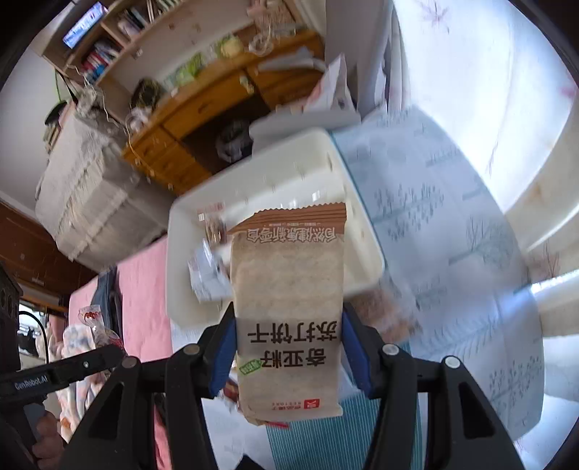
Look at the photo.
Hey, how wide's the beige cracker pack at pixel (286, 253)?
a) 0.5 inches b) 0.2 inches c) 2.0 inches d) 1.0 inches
c) 2.0 inches
